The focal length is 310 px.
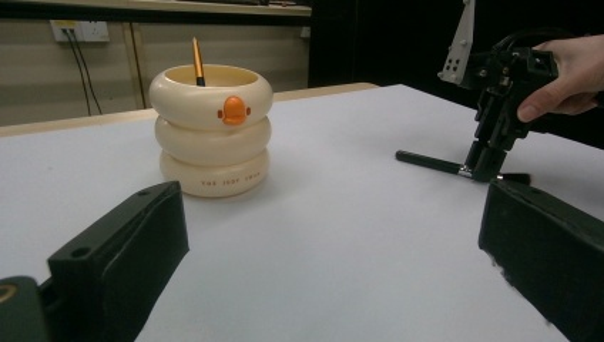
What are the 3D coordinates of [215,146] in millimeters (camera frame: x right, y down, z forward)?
(-69, -20, 246)

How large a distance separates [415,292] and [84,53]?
143.8 centimetres

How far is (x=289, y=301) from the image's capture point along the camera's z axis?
0.194 m

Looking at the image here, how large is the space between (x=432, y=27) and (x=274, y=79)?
972 millimetres

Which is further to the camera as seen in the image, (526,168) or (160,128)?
(526,168)

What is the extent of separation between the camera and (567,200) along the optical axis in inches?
13.16

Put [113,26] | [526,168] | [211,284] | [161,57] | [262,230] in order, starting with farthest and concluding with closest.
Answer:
[161,57], [113,26], [526,168], [262,230], [211,284]

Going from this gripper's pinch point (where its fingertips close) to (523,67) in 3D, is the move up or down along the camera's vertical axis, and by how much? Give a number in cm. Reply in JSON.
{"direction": "up", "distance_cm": 10.3}

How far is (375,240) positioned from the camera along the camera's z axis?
250 millimetres

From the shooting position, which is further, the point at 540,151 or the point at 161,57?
the point at 161,57

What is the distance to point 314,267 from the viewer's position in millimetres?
220

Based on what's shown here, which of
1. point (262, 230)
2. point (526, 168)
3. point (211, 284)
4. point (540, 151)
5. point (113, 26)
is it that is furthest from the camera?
point (113, 26)

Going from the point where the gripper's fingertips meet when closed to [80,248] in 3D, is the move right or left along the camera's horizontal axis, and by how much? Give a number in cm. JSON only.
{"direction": "left", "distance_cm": 5.0}

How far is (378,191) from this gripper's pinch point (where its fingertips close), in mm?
212

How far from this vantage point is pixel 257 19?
1.199 m

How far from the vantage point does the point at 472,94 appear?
1.025 meters

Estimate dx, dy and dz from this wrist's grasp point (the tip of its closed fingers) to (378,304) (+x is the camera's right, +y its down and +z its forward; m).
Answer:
(0.039, 0.078, 0.084)

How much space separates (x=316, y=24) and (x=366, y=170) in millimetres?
1203

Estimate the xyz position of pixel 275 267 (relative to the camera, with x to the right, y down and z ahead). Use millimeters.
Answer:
(-19, 67, 217)

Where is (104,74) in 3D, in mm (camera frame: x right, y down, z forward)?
(-808, -395, 1256)

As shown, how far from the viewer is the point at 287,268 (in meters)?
0.217

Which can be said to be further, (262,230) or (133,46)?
(133,46)

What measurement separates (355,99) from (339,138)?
0.648 ft

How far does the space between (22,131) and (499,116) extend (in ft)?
1.843

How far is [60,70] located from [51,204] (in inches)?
47.85

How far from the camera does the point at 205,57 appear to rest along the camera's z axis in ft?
4.960

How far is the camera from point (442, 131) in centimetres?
47.7
